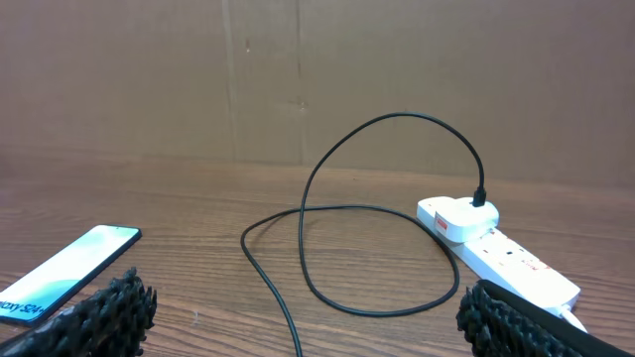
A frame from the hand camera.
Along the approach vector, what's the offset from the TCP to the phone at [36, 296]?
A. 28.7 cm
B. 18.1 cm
B
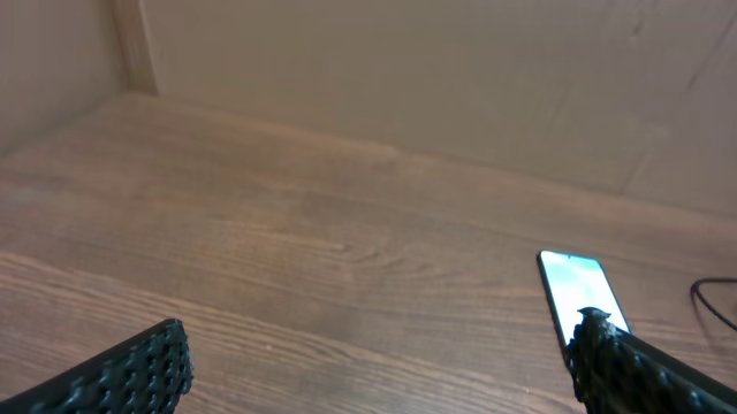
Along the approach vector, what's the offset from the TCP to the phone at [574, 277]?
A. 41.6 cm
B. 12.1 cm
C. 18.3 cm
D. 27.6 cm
D
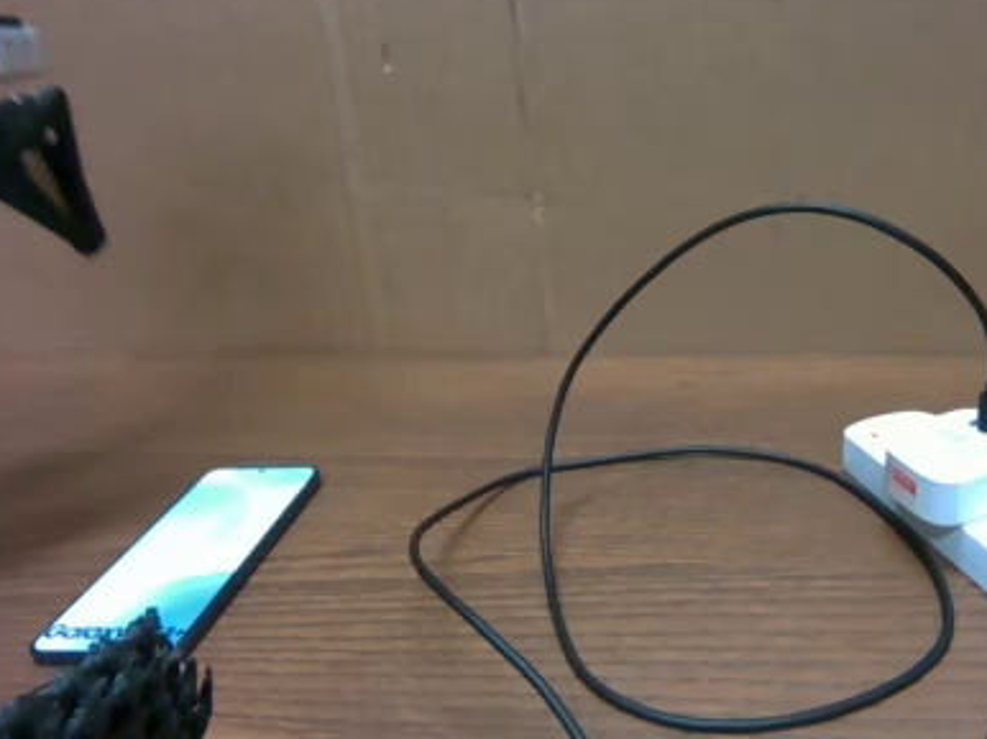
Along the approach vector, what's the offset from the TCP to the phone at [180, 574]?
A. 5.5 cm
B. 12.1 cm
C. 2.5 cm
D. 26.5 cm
D
